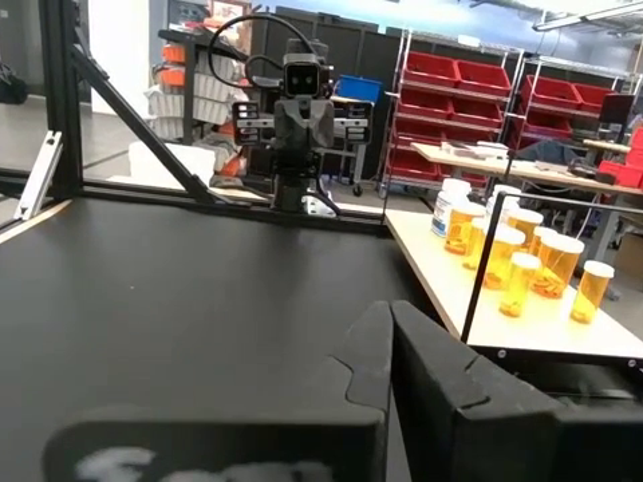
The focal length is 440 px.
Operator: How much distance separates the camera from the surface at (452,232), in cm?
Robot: About 58.4 cm
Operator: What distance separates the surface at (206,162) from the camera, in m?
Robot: About 2.480 m
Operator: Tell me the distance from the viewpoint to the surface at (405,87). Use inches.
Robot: About 163.5 in
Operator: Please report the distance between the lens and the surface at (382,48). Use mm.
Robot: About 4228 mm
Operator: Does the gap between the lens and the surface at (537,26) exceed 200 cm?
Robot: Yes
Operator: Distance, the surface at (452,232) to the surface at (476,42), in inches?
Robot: About 173.7 in
